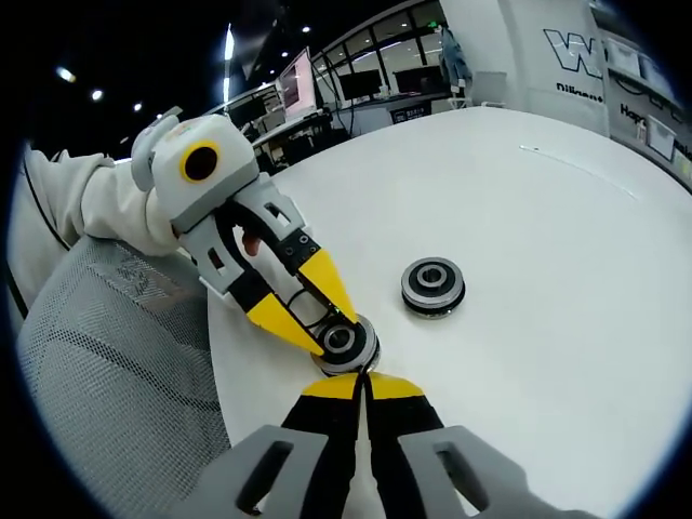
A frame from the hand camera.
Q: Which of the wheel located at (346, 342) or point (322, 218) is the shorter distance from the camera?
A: the wheel located at (346, 342)
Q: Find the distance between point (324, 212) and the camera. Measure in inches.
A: 11.7 in
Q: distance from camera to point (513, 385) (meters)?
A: 0.092 m
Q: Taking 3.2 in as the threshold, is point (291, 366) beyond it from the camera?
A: yes
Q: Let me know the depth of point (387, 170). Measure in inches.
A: 13.7 in
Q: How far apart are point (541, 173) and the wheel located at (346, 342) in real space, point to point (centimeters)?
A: 34.5 cm
